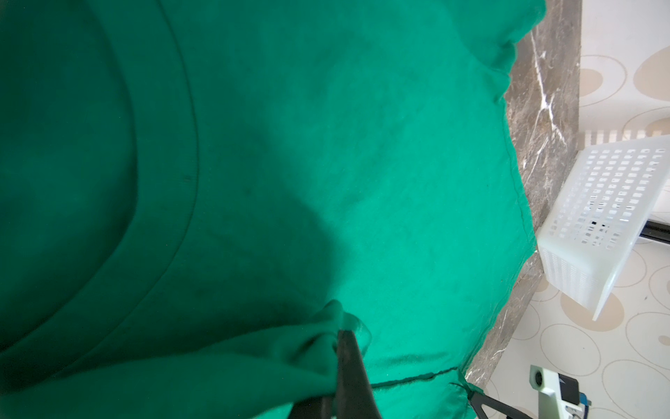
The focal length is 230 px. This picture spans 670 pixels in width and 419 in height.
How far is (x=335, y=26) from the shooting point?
0.346ft

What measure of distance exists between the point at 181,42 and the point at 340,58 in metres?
0.07

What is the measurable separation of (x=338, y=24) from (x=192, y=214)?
10.1 centimetres

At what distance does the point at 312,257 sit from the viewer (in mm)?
138

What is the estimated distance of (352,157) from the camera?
0.430ft

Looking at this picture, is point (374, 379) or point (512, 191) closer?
point (374, 379)

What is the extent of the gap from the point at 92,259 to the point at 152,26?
0.08 metres

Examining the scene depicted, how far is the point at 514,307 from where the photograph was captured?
50.7cm

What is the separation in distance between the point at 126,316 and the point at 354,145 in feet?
0.41

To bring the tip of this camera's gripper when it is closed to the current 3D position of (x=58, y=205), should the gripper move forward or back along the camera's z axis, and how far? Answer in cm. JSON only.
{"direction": "back", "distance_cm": 2.1}

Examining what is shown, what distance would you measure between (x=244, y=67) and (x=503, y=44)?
195 mm

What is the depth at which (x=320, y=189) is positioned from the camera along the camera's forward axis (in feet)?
0.42

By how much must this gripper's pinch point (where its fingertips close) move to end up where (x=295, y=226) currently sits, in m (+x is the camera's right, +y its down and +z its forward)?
(-0.020, -0.041, 0.031)

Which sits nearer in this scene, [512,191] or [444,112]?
[444,112]

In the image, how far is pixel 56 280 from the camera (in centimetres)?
8.0

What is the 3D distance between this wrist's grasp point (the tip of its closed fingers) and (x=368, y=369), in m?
0.15

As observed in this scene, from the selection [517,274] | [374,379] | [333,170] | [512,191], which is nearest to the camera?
[333,170]

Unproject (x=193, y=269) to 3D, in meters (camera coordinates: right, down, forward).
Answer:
(-0.061, 0.025, 0.104)

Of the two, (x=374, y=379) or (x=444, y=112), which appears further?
(x=374, y=379)

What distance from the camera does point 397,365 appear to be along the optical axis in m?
0.24

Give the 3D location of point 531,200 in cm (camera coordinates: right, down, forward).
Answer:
(30.9, -1.2, 36.3)

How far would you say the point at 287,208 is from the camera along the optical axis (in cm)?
12.0

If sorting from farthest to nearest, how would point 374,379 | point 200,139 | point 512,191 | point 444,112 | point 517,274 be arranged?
1. point 517,274
2. point 512,191
3. point 374,379
4. point 444,112
5. point 200,139

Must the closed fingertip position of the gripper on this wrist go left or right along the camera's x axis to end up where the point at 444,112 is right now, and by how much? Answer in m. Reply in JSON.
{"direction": "right", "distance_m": 0.077}

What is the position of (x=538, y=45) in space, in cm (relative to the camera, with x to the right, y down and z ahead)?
(20.3, -15.0, 23.0)

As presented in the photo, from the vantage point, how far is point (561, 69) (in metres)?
0.28

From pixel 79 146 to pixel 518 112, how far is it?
334 mm
